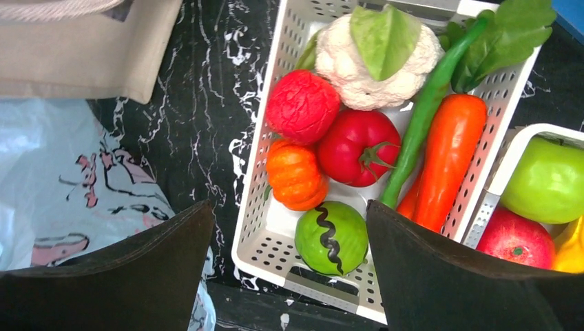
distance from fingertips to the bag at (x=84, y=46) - 290 mm
